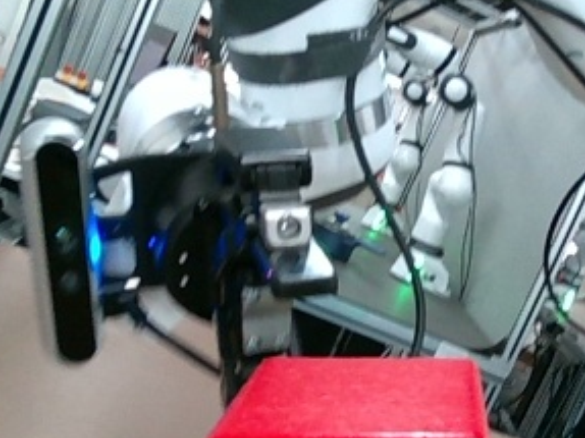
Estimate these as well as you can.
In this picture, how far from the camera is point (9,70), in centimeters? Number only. 121.8
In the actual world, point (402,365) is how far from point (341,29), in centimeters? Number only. 31.4
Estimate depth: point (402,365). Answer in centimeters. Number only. 18.1
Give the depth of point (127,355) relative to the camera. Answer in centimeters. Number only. 107.0
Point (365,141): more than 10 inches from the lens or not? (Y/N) Y
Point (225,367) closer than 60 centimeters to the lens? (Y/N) Y
